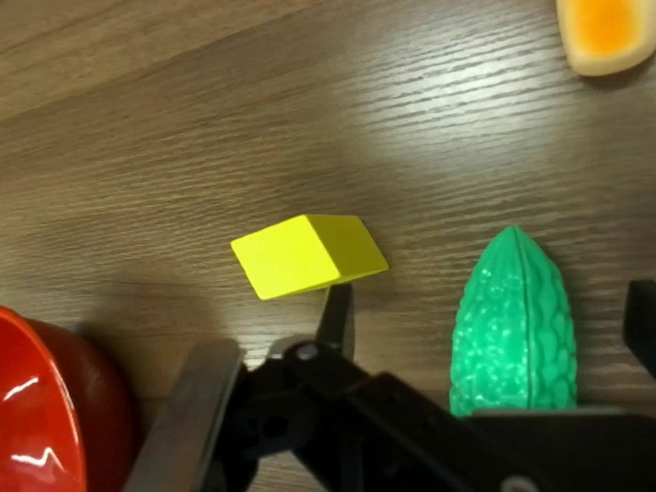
Does the yellow cube seen at [315, 251] measure less than 4 centimetres from side to side? Reply YES or NO.

YES

What is the distance between the camera and the red-orange bowl seen at [48, 407], in cm?

32.6 centimetres

The yellow cube seen at [315, 251] — real length, in cm?

5.4 centimetres

